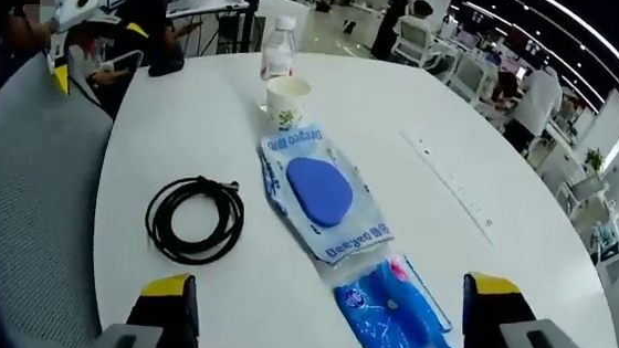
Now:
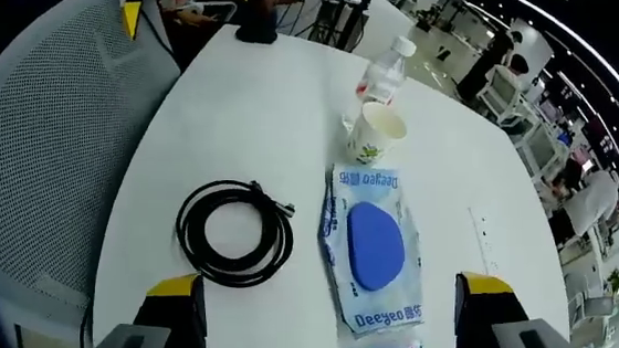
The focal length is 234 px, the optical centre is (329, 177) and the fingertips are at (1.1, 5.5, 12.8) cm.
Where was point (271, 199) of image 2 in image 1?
[217, 182]
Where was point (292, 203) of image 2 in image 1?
[235, 180]
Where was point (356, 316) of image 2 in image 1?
[327, 251]
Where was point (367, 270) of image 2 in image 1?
[321, 210]
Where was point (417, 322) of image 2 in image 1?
[388, 238]
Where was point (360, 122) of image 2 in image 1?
[269, 96]
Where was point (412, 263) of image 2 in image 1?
[361, 192]
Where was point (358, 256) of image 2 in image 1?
[308, 202]
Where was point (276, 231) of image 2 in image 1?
[229, 206]
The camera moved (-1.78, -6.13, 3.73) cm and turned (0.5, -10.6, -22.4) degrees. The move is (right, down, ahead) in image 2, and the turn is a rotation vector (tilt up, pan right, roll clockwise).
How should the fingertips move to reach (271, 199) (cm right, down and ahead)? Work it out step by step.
Match in image 1: (217, 182)
Lens distortion: too large to triangulate
Depth ≈ 26.8 cm
Right of the camera = (x - centre x) × depth / focal length = (271 - 329) × 26.8 / 234 = -6.6 cm
Down from the camera = (y - centre y) × depth / focal length = (199 - 177) × 26.8 / 234 = 2.5 cm
Offset = (right, down, depth) - fingertips = (-6.6, 2.5, 26.8) - (1.1, 5.5, 12.8) = (-7.7, -3.0, 14.0) cm
Would closing now pinch that exact spot? no
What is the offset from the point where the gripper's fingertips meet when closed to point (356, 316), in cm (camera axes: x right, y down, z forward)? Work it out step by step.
Match in image 1: (327, 251)
Lens distortion: too large to triangulate
Depth ≈ 21.5 cm
Right of the camera ≈ 2.9 cm
Down from the camera ≈ 14.7 cm
Offset = (right, down, depth) - fingertips = (2.9, 14.7, 21.5) - (1.1, 5.5, 12.8) = (1.8, 9.2, 8.7) cm
Would closing now pinch that exact spot? no
